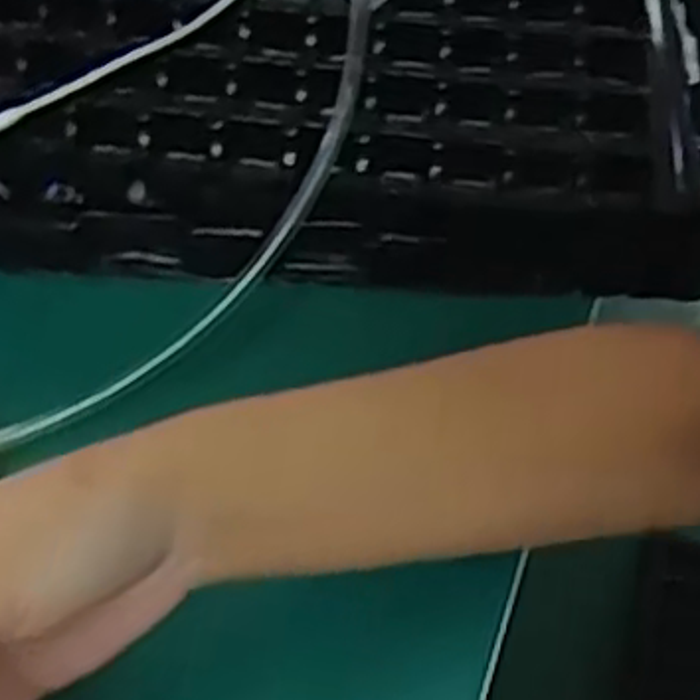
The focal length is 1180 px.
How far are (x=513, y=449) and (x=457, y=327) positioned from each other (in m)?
0.141

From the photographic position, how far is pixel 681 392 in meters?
0.413

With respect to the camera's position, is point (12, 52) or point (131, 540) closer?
point (131, 540)

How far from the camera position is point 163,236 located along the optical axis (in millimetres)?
543

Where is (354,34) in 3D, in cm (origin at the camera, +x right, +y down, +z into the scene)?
(0.2, -15.4, 56.9)

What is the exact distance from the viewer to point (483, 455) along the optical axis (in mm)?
404

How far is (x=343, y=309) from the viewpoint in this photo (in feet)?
1.738

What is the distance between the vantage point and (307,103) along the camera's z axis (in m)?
0.541

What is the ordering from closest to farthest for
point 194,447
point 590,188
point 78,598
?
point 78,598, point 194,447, point 590,188

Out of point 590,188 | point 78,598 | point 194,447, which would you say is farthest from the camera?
point 590,188

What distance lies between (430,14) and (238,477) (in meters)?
0.304

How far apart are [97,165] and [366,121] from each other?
12.1cm

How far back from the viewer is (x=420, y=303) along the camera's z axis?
1.775 ft

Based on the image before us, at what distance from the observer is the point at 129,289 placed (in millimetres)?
547

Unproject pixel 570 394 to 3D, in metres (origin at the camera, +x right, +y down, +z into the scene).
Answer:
(0.077, 0.015, 0.414)

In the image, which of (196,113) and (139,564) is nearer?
(139,564)

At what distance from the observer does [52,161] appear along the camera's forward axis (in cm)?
52.6

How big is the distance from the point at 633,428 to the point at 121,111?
264 mm

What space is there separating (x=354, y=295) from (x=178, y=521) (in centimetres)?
20.3

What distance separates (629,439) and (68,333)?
255 mm

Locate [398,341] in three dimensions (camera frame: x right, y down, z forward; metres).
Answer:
(0.022, -0.004, 0.537)

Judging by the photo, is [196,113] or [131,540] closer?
[131,540]

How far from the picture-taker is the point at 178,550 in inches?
13.98
